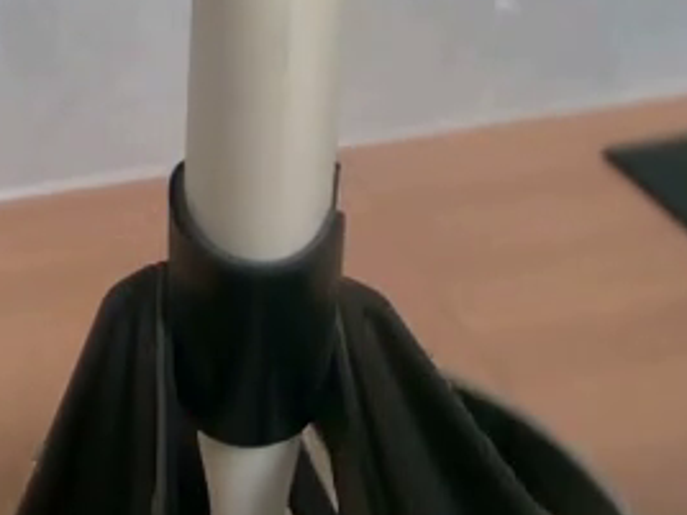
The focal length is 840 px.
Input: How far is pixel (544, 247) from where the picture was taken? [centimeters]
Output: 62.6cm
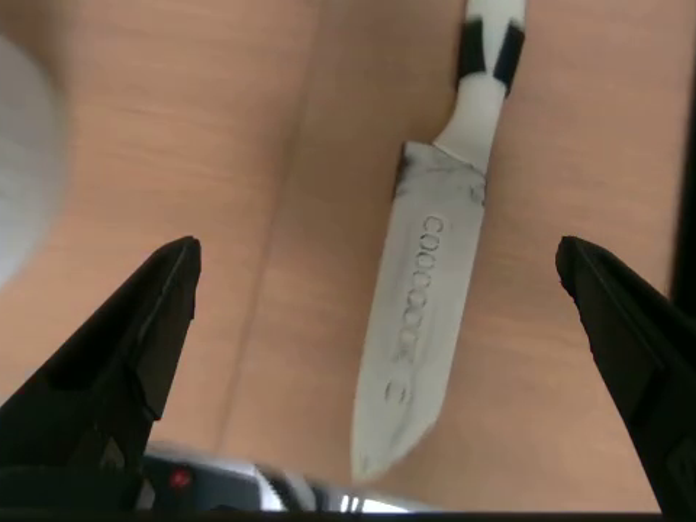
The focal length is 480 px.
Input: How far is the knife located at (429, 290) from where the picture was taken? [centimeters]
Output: 23.9cm
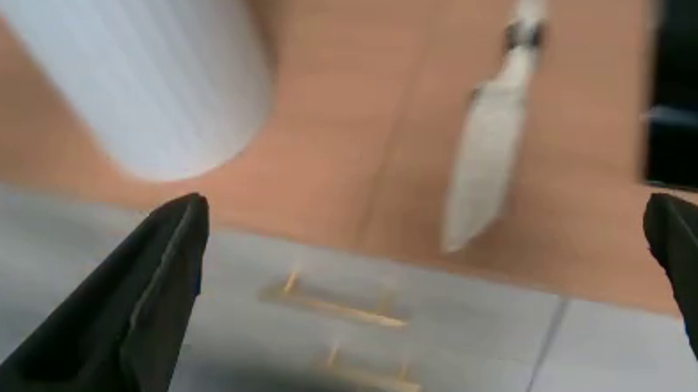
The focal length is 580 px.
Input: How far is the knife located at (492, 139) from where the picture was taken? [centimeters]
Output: 45.7cm
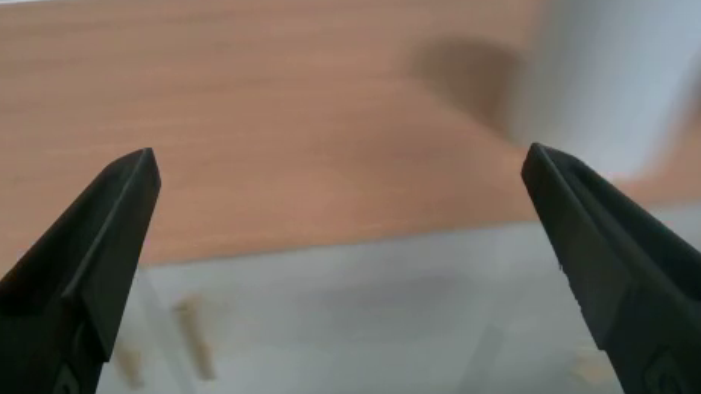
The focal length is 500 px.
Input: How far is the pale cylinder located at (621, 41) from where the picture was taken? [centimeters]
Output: 41.5cm
